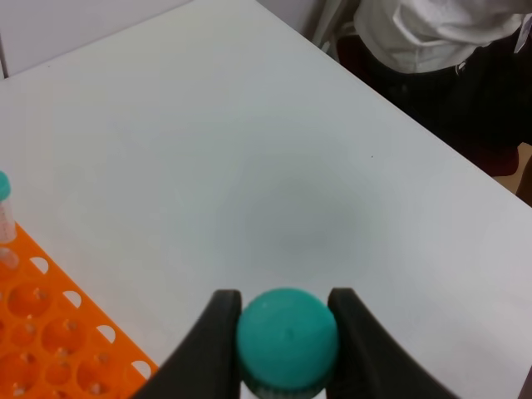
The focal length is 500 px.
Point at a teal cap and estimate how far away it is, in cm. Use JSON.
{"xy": [287, 332], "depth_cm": 9.5}
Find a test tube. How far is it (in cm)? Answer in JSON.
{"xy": [8, 229], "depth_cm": 33.1}
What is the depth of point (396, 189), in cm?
52.8
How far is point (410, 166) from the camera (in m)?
0.555
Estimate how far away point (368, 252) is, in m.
0.471
